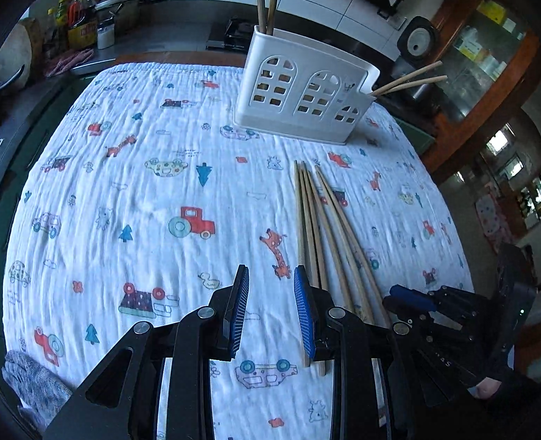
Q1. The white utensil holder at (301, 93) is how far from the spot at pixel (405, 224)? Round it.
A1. 25 cm

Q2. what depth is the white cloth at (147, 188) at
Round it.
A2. 20 cm

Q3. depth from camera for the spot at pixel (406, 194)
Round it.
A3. 33 cm

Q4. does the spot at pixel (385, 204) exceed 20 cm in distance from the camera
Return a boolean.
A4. true

